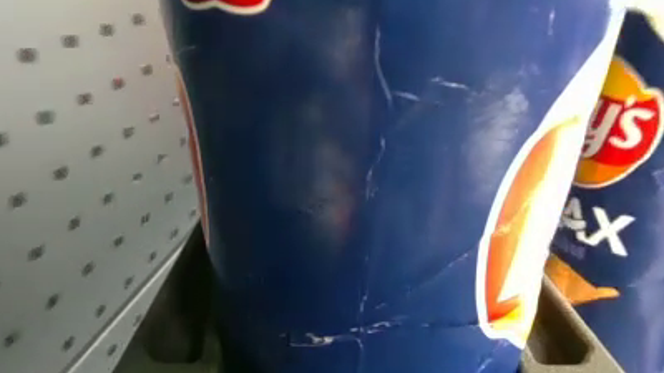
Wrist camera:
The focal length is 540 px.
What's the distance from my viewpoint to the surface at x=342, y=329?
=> 6.1 cm
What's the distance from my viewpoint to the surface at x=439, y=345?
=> 6.3 cm
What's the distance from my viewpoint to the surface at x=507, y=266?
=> 6.1 cm
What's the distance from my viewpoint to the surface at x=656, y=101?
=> 18.7 cm
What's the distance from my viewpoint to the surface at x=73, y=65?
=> 27.5 cm
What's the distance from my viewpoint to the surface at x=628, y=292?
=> 21.8 cm
